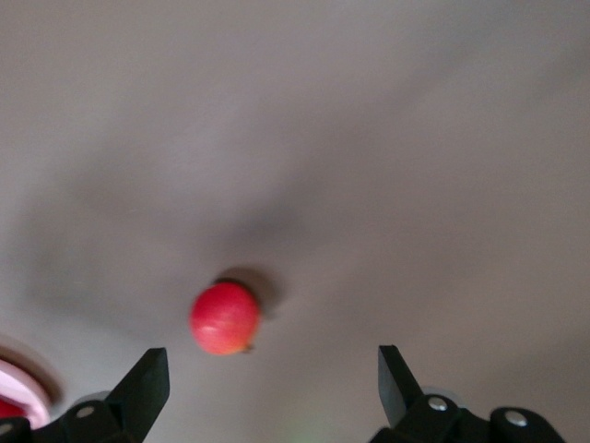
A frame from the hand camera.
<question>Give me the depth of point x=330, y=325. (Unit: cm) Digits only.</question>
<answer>43.1</answer>
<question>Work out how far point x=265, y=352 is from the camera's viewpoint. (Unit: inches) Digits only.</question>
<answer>18.4</answer>
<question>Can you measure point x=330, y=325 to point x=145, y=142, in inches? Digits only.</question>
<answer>11.4</answer>
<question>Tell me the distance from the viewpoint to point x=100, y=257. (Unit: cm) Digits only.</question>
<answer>43.5</answer>
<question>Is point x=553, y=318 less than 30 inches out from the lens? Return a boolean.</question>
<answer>True</answer>
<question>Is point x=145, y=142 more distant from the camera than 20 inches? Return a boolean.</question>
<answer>False</answer>
